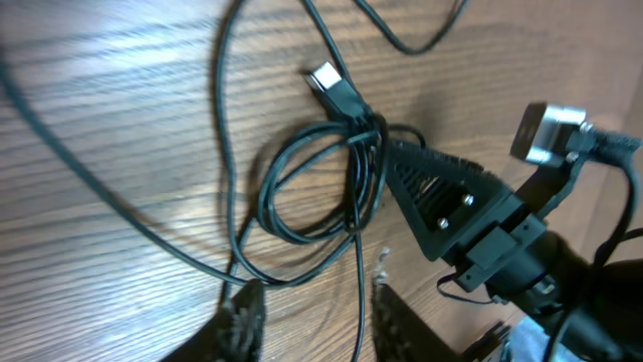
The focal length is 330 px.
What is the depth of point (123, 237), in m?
0.17
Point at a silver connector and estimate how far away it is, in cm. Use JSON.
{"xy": [325, 76], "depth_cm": 21.0}
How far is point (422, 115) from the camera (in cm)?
29.4
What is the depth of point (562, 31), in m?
0.41
